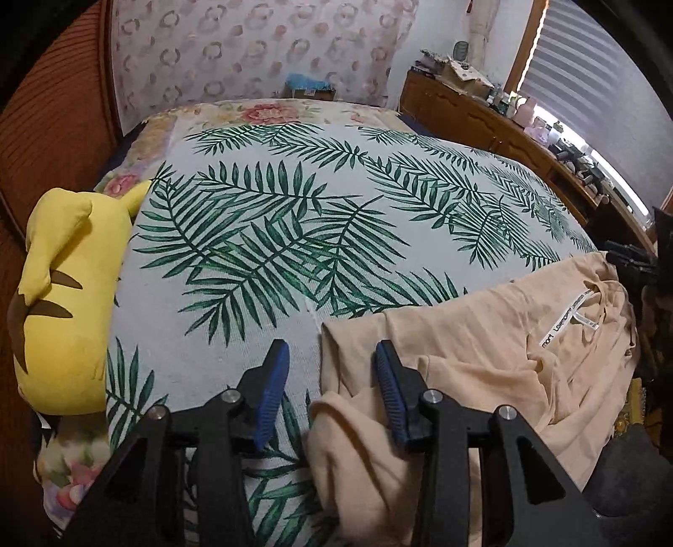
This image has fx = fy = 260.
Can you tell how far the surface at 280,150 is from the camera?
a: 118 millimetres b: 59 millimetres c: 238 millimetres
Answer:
c
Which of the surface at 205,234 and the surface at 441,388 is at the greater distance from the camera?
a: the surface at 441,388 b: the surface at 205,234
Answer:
b
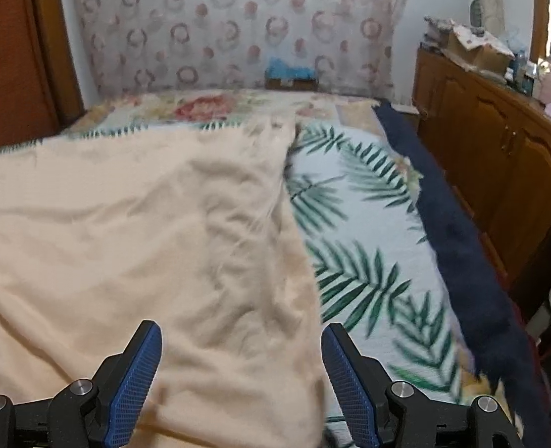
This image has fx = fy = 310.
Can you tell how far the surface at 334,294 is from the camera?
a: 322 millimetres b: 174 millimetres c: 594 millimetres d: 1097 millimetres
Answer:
b
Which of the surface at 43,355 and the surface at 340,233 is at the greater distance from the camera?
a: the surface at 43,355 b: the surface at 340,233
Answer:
b
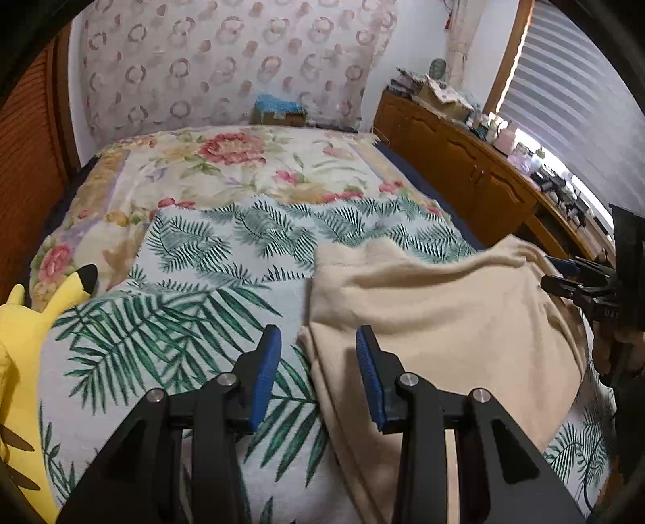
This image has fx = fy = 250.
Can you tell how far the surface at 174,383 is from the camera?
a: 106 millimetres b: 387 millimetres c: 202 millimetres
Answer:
a
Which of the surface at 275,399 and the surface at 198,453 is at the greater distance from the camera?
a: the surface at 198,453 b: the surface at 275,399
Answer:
b
